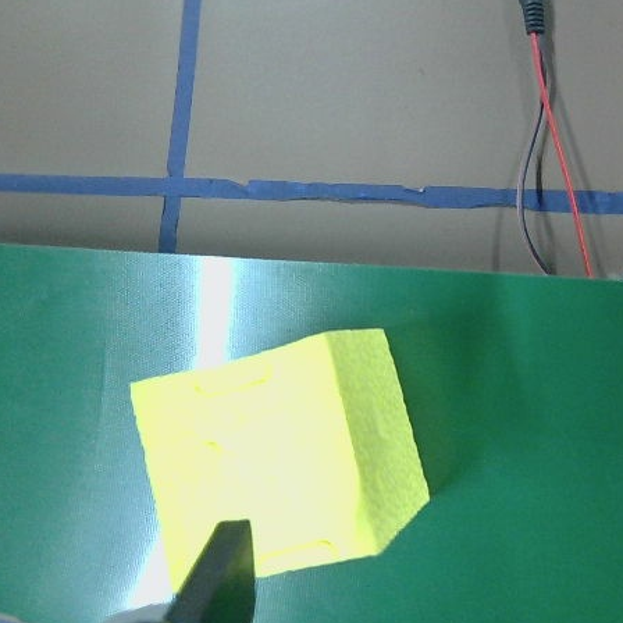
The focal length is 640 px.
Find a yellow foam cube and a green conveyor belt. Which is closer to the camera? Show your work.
Yellow foam cube: at (282, 454), depth ~ 16.9 cm
Green conveyor belt: at (618, 410), depth ~ 20.3 cm
Comparison: 16.9 < 20.3
Closer: yellow foam cube
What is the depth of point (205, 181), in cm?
32.8
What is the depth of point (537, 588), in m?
0.202
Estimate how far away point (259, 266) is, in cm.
23.6
